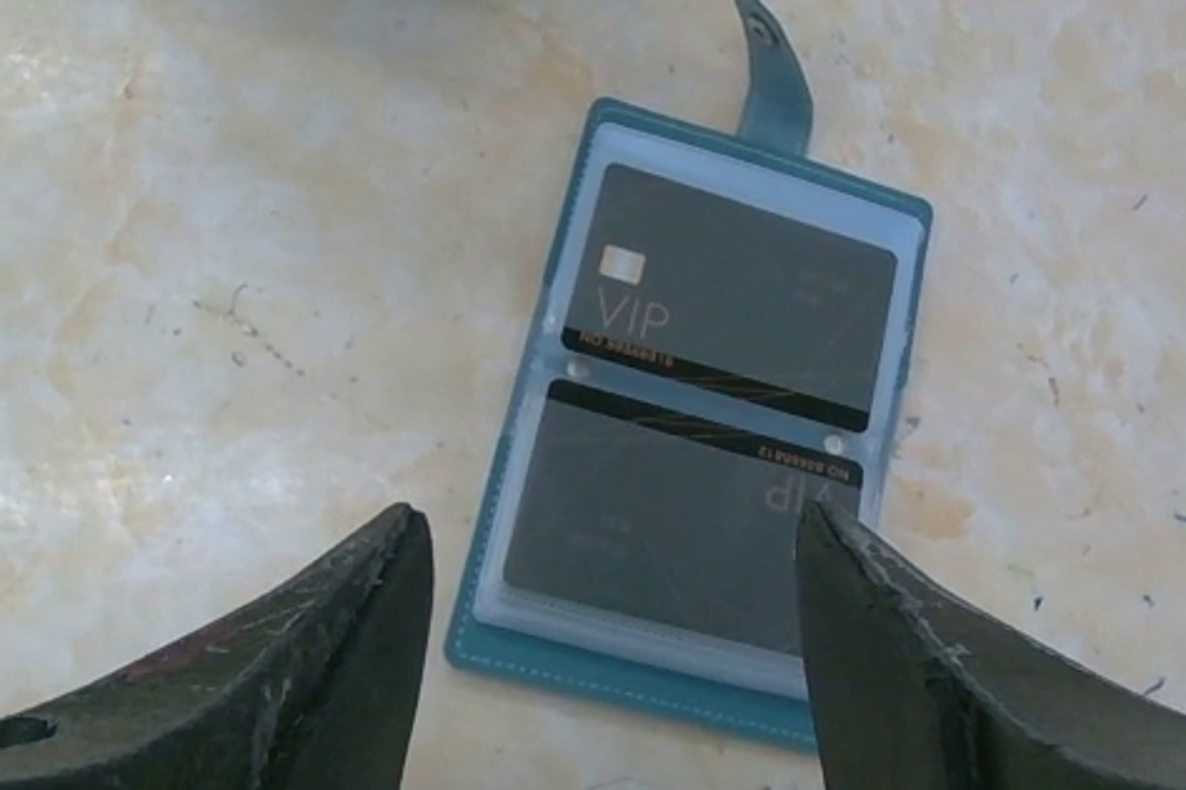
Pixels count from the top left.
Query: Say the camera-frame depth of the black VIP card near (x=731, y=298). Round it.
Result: 29cm
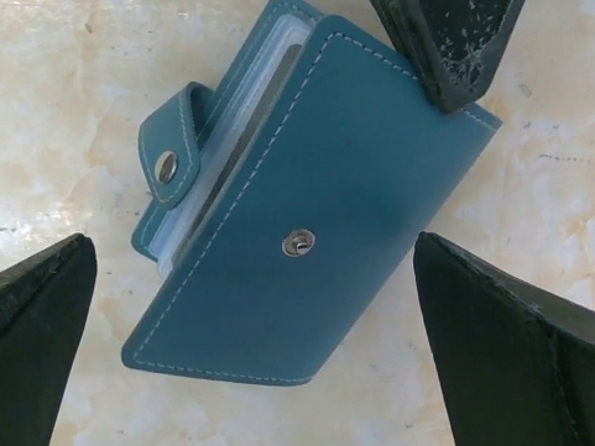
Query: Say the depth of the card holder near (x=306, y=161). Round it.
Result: 12cm
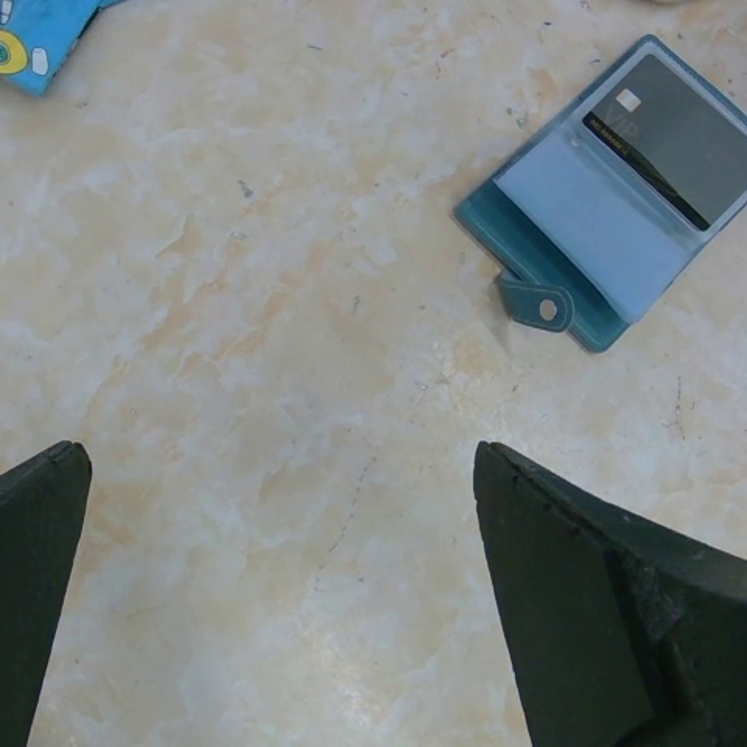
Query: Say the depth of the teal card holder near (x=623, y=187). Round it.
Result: 35cm
